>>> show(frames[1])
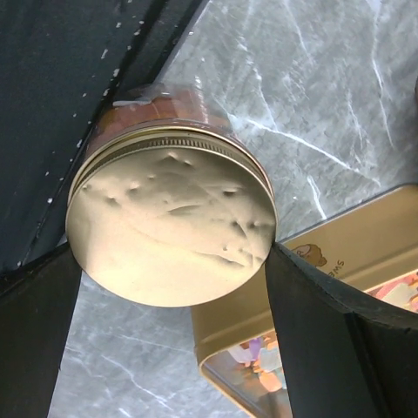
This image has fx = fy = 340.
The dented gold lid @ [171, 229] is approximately 8 centimeters in width.
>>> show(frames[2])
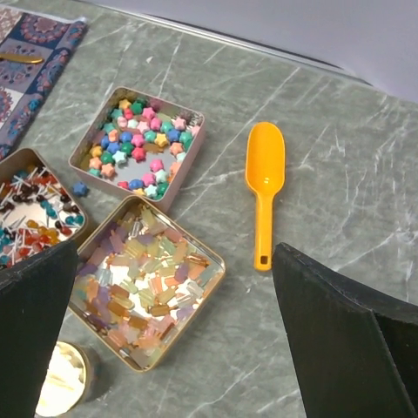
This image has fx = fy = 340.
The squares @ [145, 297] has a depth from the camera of 50 centimeters.
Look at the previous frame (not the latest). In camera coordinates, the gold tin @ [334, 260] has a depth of 21 centimeters.
